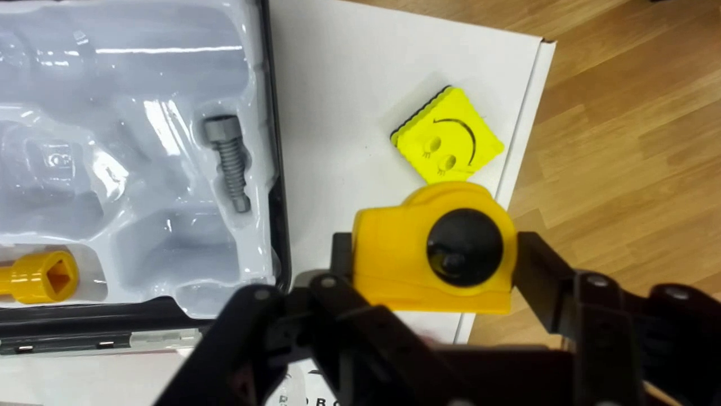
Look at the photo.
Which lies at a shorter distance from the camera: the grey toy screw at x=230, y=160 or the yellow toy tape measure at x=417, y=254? yellow toy tape measure
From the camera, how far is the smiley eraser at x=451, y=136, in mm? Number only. 250
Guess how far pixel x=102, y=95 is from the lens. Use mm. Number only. 238
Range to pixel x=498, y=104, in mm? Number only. 266
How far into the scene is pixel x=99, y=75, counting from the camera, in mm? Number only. 238
